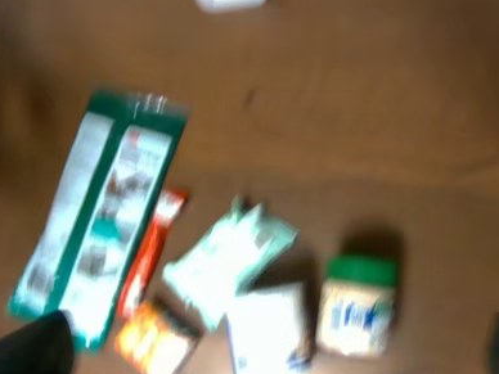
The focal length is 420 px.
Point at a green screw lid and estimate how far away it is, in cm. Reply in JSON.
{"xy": [362, 269], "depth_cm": 37.1}
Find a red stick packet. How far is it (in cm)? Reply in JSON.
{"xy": [172, 198], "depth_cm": 48.7}
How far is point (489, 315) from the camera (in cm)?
39.8
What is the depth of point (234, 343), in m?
0.386
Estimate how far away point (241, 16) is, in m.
0.512
